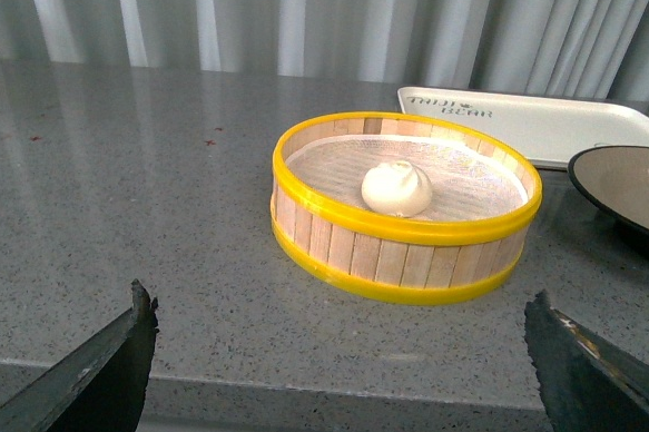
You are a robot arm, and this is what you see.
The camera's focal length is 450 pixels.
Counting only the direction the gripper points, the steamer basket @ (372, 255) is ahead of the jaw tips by 170 millimeters.
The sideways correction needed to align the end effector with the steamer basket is 42 millimeters to the right.
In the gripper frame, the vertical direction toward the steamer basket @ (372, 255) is down.
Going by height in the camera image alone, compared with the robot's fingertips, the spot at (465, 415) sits lower.
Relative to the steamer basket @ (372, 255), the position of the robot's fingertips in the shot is lower.
